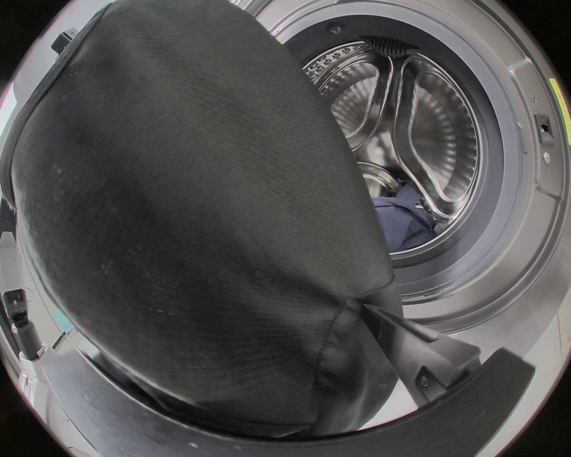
The camera is separated from the surface at (379, 172) by 33.4 centimetres.
The depth at the surface at (399, 233) is 20.4 centimetres.
From where the picture was taken, the surface at (412, 217) is about 19.9 centimetres away.
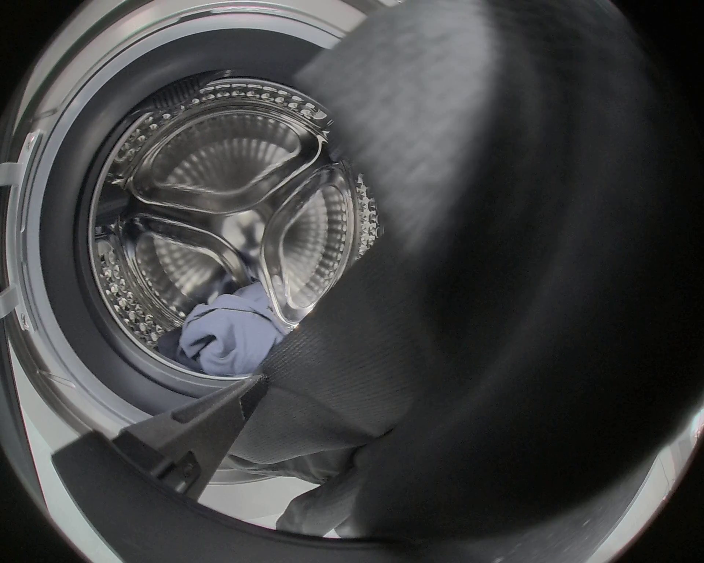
The camera is separated from the surface at (245, 288) by 32.7 centimetres.
The depth at the surface at (264, 200) is 31.6 centimetres.
From where the picture was taken, the surface at (269, 262) is about 35.7 centimetres away.
